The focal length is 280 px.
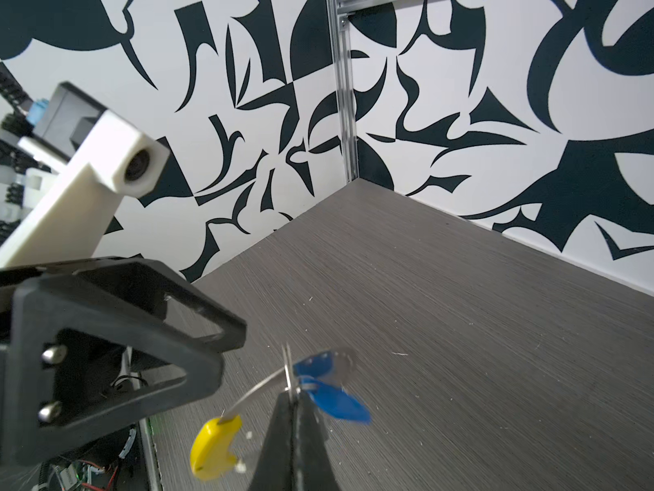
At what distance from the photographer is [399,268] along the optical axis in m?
0.575

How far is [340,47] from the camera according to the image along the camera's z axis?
0.697 meters

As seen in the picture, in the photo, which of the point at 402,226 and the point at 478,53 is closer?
the point at 478,53

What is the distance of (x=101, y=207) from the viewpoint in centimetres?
13.1

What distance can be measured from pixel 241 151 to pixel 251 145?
1.09 inches

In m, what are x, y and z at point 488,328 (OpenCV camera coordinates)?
(0.247, 0.122, 0.462)

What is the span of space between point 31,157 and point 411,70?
670 mm

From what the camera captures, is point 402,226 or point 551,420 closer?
point 551,420

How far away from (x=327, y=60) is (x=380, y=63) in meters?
0.139

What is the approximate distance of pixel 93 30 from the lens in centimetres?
40.6

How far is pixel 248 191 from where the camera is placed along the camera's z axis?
2.338 ft

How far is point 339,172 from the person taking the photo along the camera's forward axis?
0.894 metres

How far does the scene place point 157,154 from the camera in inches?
5.81

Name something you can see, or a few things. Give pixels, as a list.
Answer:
- blue key [336,402]
- keyring [263,386]

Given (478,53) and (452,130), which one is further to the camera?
(452,130)

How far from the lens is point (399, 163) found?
30.04 inches

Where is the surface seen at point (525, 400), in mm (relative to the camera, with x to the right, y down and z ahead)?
(249, 186, 385)

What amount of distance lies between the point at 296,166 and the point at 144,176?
660 mm
